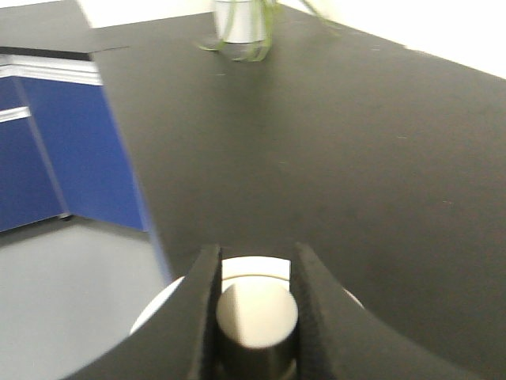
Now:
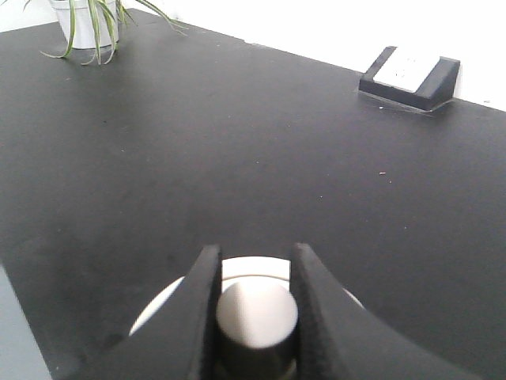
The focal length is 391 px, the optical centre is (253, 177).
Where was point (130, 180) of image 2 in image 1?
[288, 200]
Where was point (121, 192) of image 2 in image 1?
[279, 213]
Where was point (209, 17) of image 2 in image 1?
[366, 18]
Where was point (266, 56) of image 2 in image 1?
[436, 67]
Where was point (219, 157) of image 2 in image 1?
[391, 188]
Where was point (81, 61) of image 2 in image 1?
[233, 56]
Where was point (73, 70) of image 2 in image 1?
[223, 64]
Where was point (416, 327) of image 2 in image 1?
out of view
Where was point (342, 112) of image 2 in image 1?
out of view
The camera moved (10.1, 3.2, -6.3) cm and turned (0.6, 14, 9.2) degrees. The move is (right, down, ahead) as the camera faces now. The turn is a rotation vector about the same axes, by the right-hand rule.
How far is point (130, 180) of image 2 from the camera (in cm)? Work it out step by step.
Same point in image 1: (288, 200)
Lens distortion: small
Without the rotation = (288, 200) rotated by (-0.6, -14, -9.2) degrees = (196, 206)
Shift in x = 196 - 130 = 66 px
Pixels from centre = 196 - 253 = -57 px
Depth = (focal length × move right - pixels from centre × move ahead) / shift = (391 × 10.1 - (-57) × (-6.3)) / 66 = (3949.1 - 359.1) / 66 = 3590 / 66 = 54.4 cm
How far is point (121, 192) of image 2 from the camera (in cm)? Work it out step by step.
Same point in image 1: (279, 213)
Lens distortion: small
Without the rotation = (279, 213) rotated by (-0.6, -14, -9.2) degrees = (189, 221)
Shift in x = 189 - 121 = 68 px
Pixels from centre = 189 - 253 = -64 px
Depth = (focal length × move right - pixels from centre × move ahead) / shift = (391 × 10.1 - (-64) × (-6.3)) / 68 = (3949.1 - 403.2) / 68 = 3545.9 / 68 = 52.1 cm
